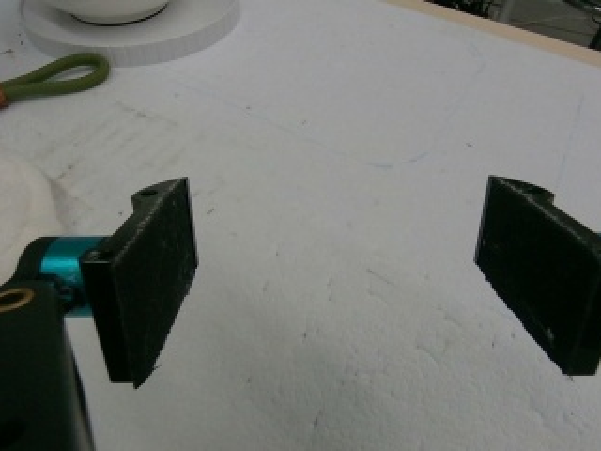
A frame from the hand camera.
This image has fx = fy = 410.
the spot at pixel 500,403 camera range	15 centimetres
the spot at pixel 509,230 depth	9 centimetres
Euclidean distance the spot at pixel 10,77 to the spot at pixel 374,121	25 centimetres
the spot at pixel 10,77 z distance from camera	28 centimetres
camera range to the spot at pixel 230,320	17 centimetres
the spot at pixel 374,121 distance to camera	26 centimetres
